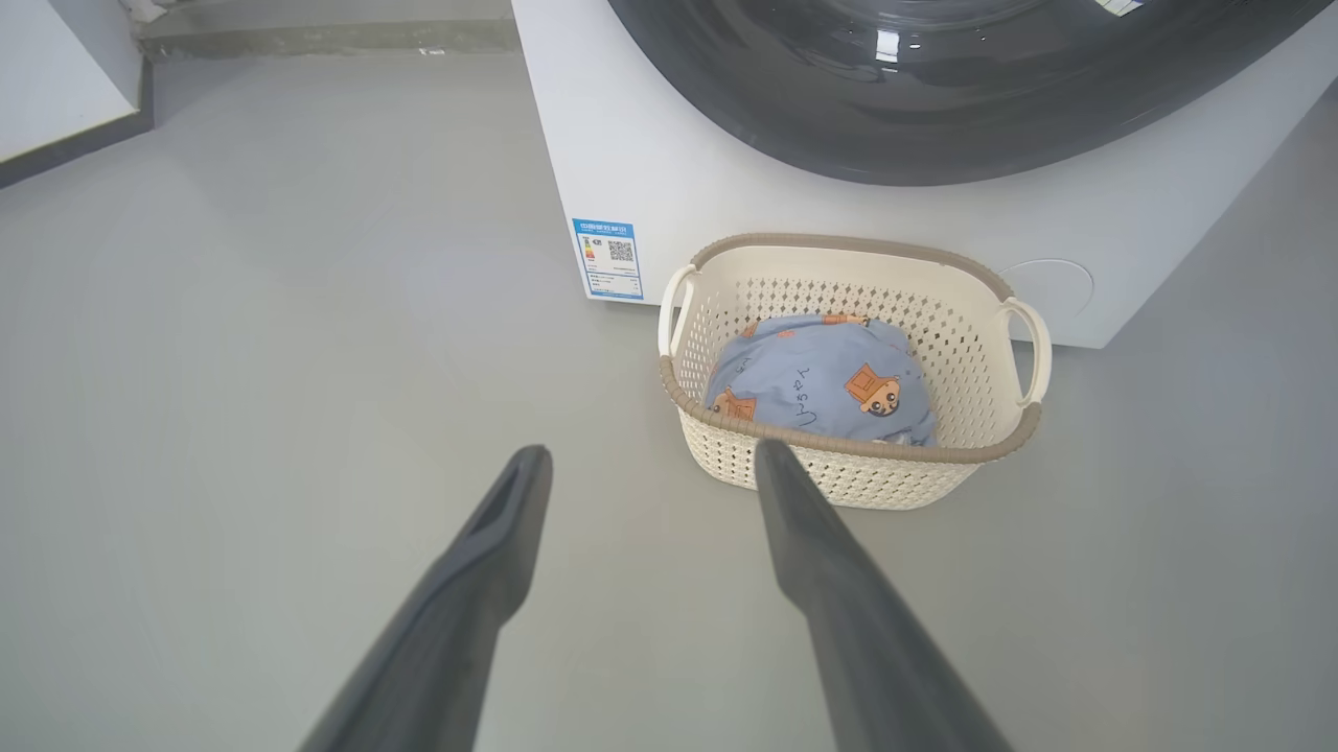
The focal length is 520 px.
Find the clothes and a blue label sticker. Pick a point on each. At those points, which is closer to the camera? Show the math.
Clothes: pixel (814, 388), depth ≈ 45.2 cm
Blue label sticker: pixel (607, 259), depth ≈ 55.6 cm
Compare the depths: 45.2 < 55.6
Answer: clothes
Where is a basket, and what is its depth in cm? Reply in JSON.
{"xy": [835, 474], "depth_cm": 38.8}
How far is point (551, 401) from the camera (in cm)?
55.2
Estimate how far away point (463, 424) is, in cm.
54.1
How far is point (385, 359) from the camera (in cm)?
60.0
